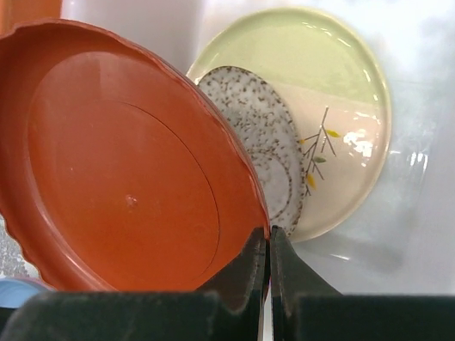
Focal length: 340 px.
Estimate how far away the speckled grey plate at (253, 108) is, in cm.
31.9
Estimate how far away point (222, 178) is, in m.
0.14
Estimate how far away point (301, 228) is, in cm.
30.6
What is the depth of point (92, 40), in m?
0.14
